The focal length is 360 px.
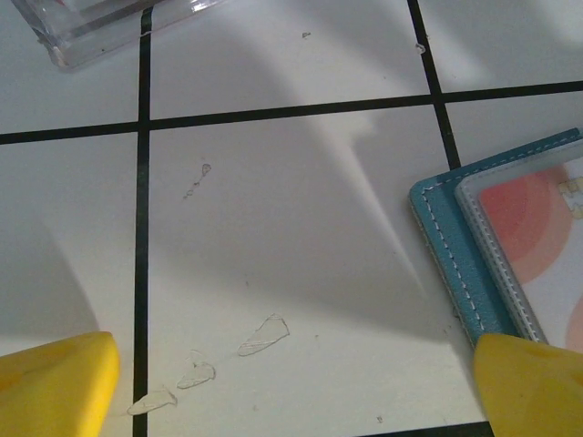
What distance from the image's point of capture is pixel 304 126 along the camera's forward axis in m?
0.119

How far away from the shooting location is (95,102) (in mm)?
122

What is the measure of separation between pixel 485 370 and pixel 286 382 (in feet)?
0.168

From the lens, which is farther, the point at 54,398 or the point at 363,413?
the point at 363,413

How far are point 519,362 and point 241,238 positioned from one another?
76 mm

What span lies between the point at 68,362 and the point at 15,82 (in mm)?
105

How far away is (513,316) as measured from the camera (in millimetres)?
95

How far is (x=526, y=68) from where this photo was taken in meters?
0.125

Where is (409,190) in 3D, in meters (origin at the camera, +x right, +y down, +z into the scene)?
(0.037, -0.009, 0.112)

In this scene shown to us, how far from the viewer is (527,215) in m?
0.100

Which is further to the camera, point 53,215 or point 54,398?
point 53,215

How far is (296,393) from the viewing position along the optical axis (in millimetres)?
96

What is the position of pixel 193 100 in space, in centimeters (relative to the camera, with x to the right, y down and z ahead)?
(-3.3, -4.1, 12.2)

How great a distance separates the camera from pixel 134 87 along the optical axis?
0.124 meters

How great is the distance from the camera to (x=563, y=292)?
0.311ft

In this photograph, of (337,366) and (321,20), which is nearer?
(337,366)

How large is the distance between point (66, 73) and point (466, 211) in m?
0.140

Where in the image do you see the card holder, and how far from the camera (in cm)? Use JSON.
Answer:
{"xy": [446, 246], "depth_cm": 10.3}
